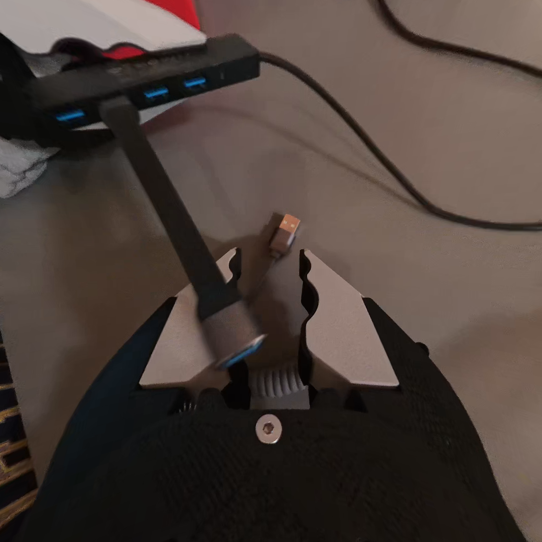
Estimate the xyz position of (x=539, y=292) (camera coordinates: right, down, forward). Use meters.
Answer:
(0.158, 0.013, 0.134)

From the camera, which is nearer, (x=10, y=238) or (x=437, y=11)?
(x=437, y=11)

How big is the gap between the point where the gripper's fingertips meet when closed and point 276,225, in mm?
30

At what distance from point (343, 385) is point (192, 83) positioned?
149 mm

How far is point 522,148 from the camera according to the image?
6.02 inches

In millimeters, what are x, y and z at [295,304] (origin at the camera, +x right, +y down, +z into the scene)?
(17, 24, 159)

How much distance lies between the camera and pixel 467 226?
0.149 meters

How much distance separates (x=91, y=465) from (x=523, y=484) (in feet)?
0.638

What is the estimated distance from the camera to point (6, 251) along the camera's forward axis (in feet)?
0.720

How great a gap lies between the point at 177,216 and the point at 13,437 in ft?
0.746

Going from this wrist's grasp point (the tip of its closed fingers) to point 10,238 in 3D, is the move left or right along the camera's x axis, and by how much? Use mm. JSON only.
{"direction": "left", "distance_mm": 255}

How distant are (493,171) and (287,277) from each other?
15.6 cm

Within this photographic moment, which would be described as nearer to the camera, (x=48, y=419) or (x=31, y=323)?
(x=48, y=419)

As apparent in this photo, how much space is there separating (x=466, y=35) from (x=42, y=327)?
419 millimetres

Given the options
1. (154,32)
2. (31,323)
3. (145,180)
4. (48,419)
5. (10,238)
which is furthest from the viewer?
(10,238)

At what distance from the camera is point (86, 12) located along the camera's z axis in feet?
0.344

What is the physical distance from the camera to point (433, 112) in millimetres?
171

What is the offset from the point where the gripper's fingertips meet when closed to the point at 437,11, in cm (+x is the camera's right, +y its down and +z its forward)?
(13.8, -20.3, 3.6)

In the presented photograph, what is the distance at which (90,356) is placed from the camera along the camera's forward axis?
179 millimetres

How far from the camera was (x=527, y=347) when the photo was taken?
0.129 metres

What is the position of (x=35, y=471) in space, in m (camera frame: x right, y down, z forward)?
(-0.172, 0.147, 0.166)

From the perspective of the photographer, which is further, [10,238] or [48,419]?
[10,238]

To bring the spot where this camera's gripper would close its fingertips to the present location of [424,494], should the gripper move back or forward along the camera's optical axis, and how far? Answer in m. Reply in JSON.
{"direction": "back", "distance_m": 0.112}

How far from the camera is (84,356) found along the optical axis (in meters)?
0.180

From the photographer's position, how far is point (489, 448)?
0.123 metres

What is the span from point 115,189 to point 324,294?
0.727ft

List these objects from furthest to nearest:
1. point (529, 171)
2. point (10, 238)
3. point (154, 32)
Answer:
1. point (10, 238)
2. point (529, 171)
3. point (154, 32)
